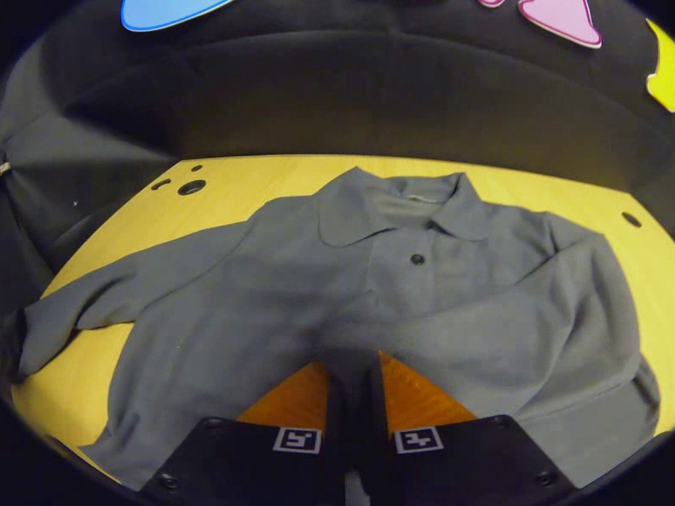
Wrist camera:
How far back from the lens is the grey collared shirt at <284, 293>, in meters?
0.23 m

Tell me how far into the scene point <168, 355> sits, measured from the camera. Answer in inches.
7 in

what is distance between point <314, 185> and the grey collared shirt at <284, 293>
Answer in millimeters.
214 mm

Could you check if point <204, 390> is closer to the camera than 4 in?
nope

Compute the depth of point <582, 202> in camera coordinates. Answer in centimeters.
35 cm

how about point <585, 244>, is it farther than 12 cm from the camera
yep

